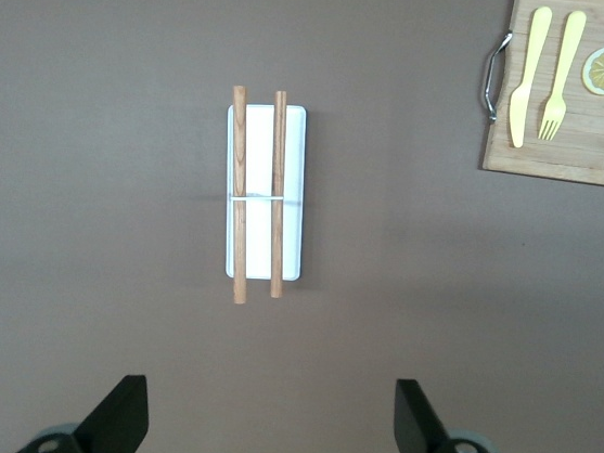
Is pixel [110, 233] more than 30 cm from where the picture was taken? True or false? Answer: true
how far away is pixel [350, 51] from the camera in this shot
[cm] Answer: The depth is 57.0 cm.
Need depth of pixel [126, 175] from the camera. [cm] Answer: Its depth is about 59.3 cm.
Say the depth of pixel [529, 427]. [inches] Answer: Roughly 24.3 in.
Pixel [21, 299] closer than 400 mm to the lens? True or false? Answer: false
